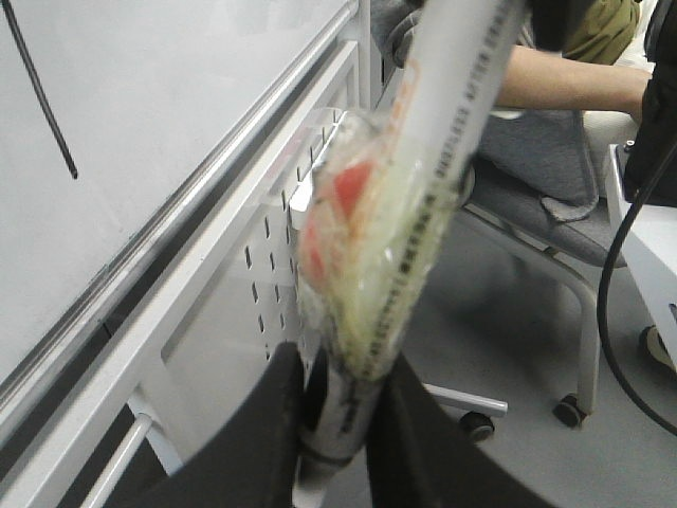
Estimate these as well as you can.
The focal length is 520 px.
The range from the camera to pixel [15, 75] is 188 mm.
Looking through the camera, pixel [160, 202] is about 285 mm away.
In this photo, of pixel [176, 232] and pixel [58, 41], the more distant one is pixel [176, 232].
